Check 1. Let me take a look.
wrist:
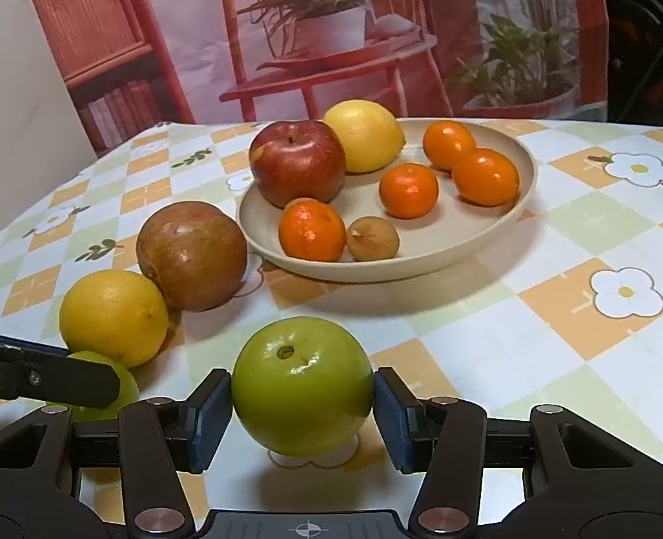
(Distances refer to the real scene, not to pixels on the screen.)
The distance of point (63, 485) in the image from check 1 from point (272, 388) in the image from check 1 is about 67 mm.
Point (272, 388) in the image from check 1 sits 124 mm from the camera.
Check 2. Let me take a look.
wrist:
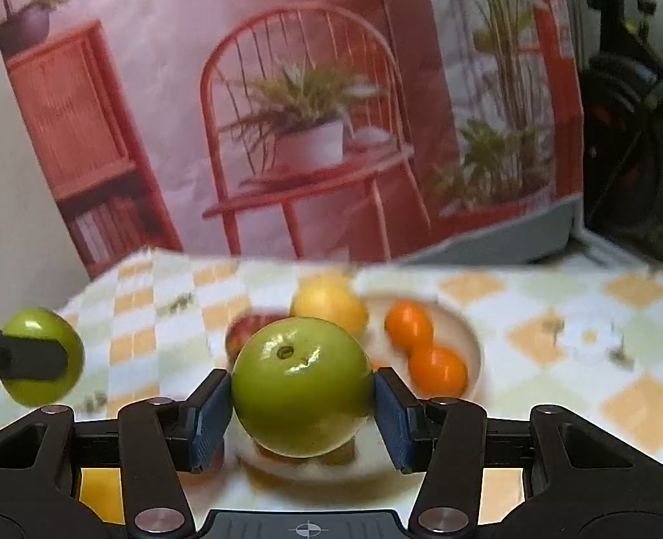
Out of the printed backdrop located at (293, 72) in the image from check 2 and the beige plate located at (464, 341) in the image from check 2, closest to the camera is the beige plate.
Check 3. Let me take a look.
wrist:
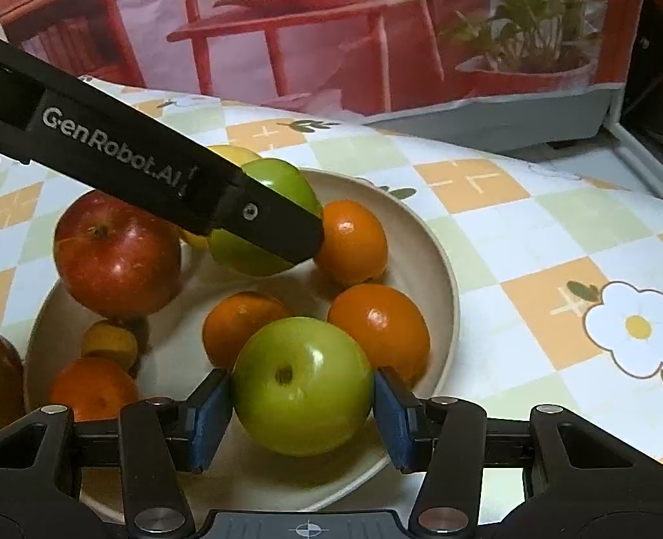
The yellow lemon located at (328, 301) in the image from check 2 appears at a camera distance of 375 mm.
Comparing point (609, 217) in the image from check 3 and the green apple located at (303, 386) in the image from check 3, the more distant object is point (609, 217) in the image from check 3.
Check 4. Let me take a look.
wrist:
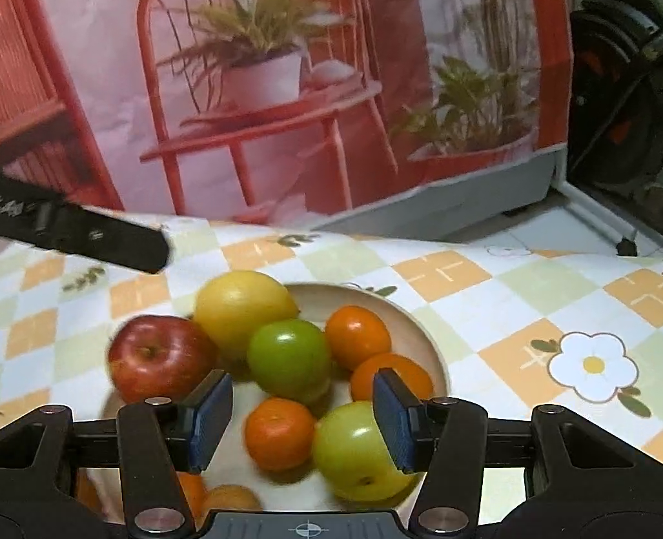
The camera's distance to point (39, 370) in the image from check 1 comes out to 152 mm.
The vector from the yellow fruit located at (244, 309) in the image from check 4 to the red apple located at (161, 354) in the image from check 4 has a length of 56 mm.
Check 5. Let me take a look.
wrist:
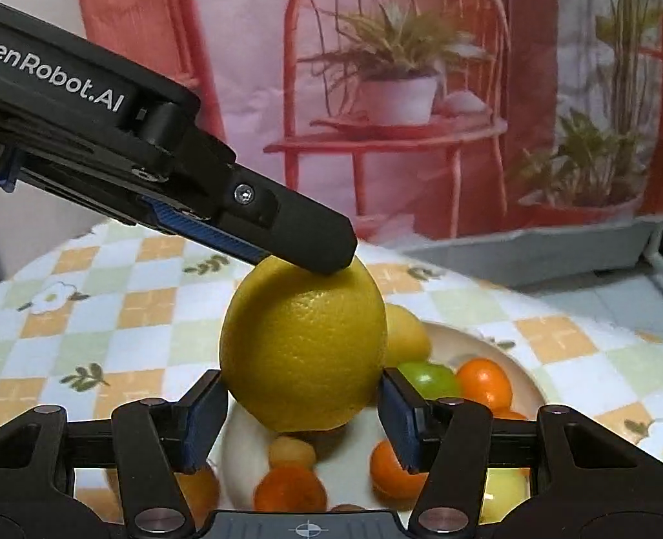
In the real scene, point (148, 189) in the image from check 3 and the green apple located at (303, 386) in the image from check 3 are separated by 64 mm, point to point.
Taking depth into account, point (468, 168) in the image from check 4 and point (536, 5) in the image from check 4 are 406 mm apart.
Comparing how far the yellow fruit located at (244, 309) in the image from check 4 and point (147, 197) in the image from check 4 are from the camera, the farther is point (147, 197) in the image from check 4.
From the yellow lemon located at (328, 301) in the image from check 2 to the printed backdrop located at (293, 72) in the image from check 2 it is 640 mm.
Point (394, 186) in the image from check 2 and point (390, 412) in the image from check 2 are 947 mm apart.
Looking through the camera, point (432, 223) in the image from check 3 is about 256 mm away.
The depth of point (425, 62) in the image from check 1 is 932 mm.
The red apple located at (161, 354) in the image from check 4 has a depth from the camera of 236 mm.
